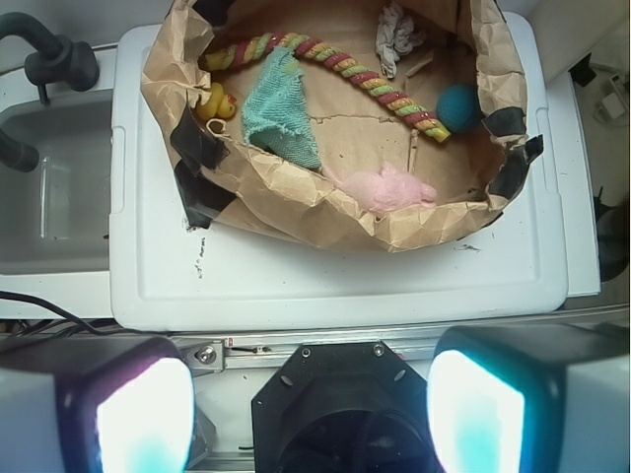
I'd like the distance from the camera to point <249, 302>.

~28.2 cm

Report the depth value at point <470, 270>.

~28.0 cm

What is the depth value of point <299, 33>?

~29.6 cm

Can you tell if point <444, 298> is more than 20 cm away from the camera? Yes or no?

yes

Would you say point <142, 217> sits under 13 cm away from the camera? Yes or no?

no

